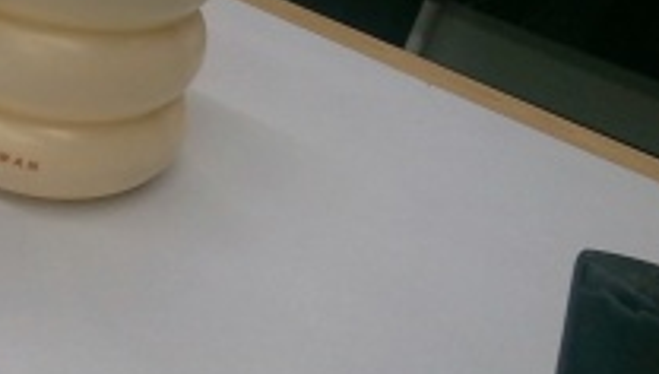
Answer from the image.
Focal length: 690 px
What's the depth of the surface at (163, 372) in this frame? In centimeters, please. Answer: 19.2 centimeters.
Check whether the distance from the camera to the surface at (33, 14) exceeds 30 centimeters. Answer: No.
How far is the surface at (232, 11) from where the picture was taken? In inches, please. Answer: 17.7 inches.
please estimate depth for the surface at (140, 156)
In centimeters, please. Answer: 23.7 centimeters.
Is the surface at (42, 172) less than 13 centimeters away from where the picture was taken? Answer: No.
